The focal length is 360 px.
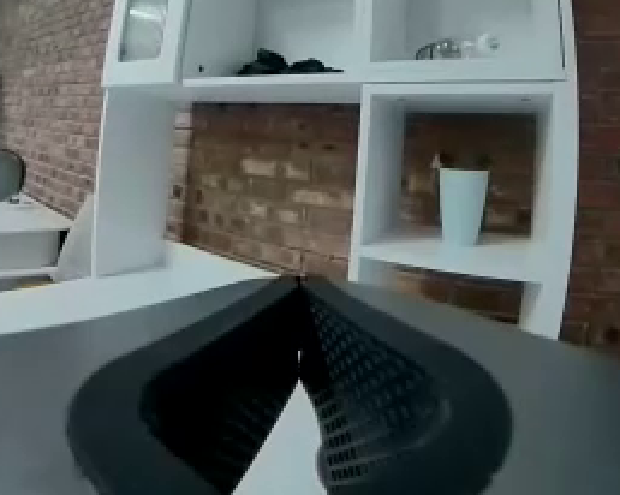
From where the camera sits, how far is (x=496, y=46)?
0.43 m

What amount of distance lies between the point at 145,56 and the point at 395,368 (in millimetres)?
866

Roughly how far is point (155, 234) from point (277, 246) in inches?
15.14

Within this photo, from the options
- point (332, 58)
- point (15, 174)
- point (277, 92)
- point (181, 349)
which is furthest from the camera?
point (332, 58)

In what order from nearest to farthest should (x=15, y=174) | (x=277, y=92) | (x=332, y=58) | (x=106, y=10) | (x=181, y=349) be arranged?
(x=181, y=349) → (x=15, y=174) → (x=277, y=92) → (x=332, y=58) → (x=106, y=10)

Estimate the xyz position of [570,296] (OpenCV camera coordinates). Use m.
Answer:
(0.545, 0.140, 0.716)

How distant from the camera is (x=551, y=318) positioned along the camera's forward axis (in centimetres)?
45.5

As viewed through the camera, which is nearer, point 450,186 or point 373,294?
point 373,294

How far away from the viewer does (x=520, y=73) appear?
39.8 centimetres

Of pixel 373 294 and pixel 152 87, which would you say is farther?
pixel 152 87

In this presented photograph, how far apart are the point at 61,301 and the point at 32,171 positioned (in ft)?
4.58

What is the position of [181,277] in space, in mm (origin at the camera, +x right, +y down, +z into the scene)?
(-363, 98, 1047)

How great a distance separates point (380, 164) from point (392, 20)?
267 millimetres

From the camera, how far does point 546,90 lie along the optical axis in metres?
0.39

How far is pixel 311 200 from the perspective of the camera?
94.0 cm

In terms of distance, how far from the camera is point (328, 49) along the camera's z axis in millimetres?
752

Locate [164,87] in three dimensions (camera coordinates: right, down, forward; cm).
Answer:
(-33.4, -34.0, 72.4)

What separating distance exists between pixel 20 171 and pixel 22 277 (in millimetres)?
1454

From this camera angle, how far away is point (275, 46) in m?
0.81

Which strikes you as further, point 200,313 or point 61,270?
point 61,270

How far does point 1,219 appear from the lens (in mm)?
1248

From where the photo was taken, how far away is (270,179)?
3.226 feet

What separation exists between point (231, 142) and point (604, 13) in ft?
3.33
